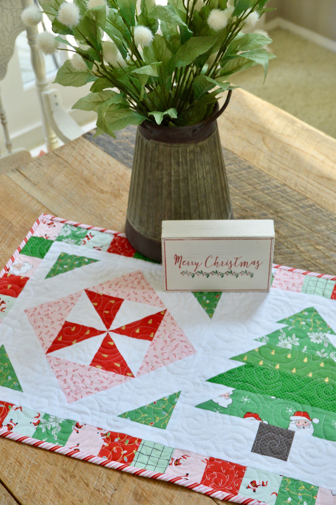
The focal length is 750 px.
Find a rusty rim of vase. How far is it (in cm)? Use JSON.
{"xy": [183, 131], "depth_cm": 100.5}
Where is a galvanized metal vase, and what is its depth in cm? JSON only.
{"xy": [175, 180], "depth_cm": 105.3}
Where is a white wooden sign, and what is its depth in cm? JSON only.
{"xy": [217, 255], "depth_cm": 106.6}
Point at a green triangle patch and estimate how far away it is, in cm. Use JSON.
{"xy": [154, 412], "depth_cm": 99.3}
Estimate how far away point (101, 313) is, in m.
1.102
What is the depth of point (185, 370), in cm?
103.0
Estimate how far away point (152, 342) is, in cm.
106.3
